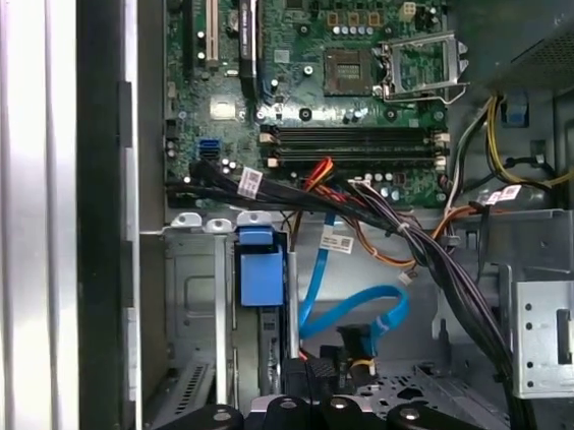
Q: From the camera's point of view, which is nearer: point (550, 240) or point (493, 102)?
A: When point (550, 240) and point (493, 102) are compared by distance to the camera, the closer is point (550, 240).
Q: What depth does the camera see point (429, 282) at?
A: The camera depth at point (429, 282) is 14.5 inches.
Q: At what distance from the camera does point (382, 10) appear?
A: From the lens, point (382, 10) is about 14.1 inches away.
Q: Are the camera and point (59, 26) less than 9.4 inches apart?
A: No
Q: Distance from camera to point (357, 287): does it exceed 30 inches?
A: No
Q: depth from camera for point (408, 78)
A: The distance between the lens and point (408, 78) is 14.1 inches.
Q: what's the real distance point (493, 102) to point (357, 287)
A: The Euclidean distance from point (493, 102) to point (357, 287) measures 7.8 inches.
